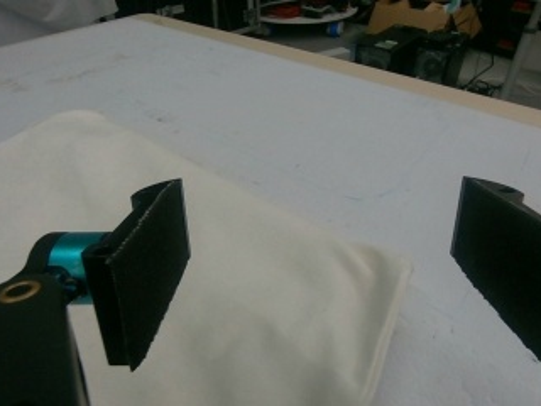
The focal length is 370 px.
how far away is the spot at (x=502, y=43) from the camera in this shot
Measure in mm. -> 2261
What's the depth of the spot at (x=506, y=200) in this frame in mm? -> 83
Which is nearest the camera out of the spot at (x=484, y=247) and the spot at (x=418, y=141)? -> spot at (x=484, y=247)
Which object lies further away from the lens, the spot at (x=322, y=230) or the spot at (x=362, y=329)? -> spot at (x=322, y=230)
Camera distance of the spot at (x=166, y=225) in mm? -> 95
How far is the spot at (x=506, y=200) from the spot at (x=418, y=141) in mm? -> 256
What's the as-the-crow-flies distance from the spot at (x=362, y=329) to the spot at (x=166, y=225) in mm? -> 127
